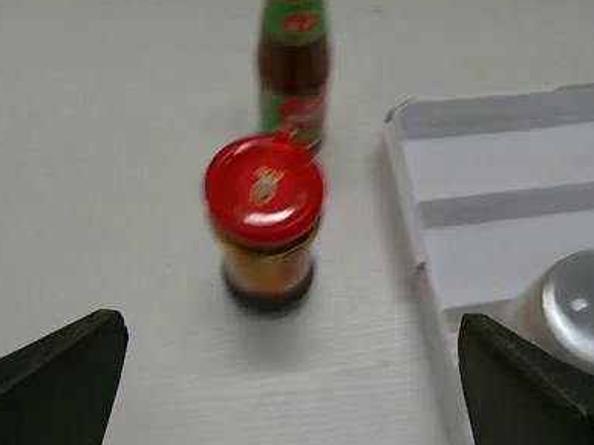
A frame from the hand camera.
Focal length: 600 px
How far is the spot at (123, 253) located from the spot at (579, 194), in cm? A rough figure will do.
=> Approximately 35 cm.
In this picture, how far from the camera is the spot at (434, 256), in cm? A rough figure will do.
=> Approximately 44 cm.
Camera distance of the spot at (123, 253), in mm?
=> Approximately 447 mm.
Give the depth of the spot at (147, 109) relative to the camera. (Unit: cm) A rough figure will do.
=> Approximately 51 cm.
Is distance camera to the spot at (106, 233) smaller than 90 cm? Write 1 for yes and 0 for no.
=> 1
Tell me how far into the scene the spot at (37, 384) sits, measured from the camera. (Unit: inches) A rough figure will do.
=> Approximately 4 in.
